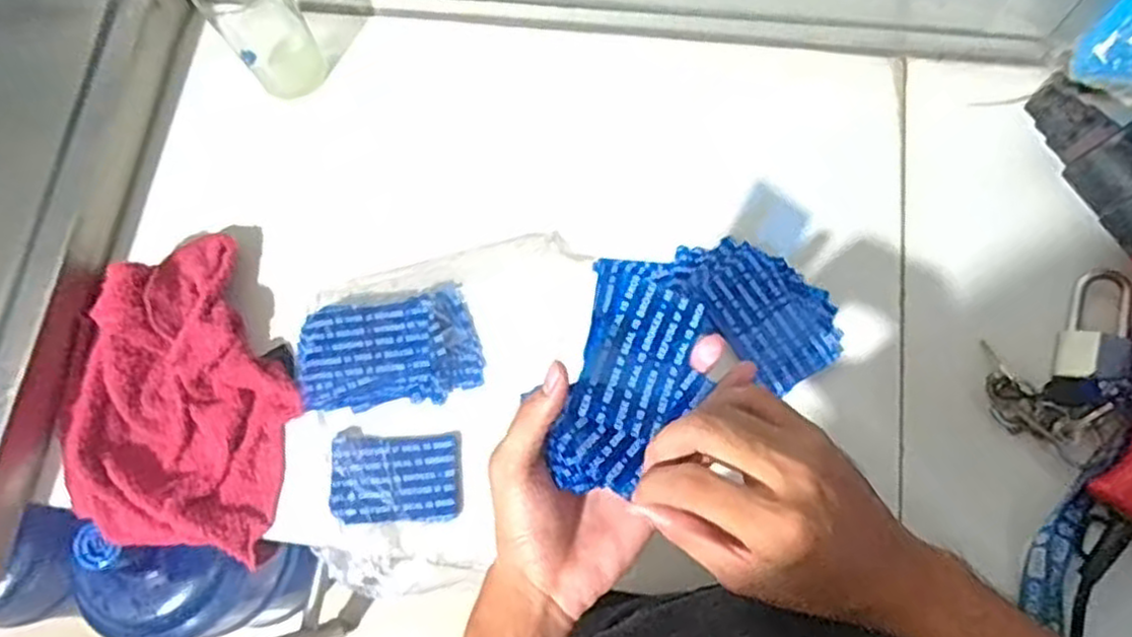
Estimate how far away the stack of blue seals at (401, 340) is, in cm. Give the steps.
Opposite edges: (295, 373), (479, 338)
Physical size ~ 13.1 cm
Size in pixels = sqrt((479 - 295)**2 + (373 - 338)**2) = 187 px
Focal length ~ 740 px
Distance from the camera = focal length * physical size / size in pixels = 740 * 13.1 / 187 = 51.8 cm
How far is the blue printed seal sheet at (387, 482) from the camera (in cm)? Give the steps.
Opposite edges: (331, 476), (462, 476)
Physical size ~ 8.8 cm
Size in pixels = 462 - 331 = 131 px
Distance from the camera = focal length * physical size / size in pixels = 740 * 8.8 / 131 = 49.7 cm
